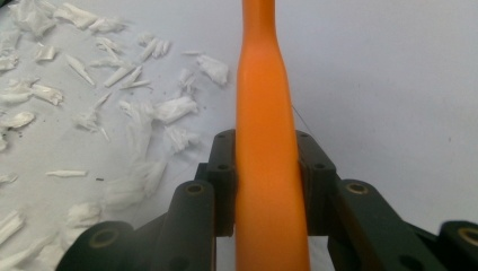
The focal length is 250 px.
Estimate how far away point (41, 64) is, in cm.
20.8
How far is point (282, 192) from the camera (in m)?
0.08
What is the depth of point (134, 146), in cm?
16.7
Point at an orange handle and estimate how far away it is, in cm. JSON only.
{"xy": [271, 228], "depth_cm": 7.2}
